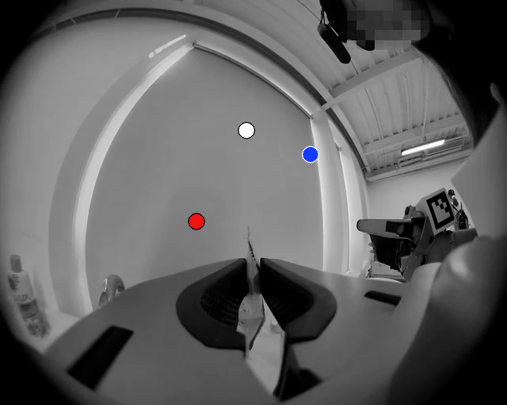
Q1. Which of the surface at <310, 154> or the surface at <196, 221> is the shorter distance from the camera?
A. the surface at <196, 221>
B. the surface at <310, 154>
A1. A.

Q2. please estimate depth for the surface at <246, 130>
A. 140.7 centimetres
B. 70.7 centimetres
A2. B.

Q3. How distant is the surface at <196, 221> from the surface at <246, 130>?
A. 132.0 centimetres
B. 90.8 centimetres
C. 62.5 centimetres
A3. C.

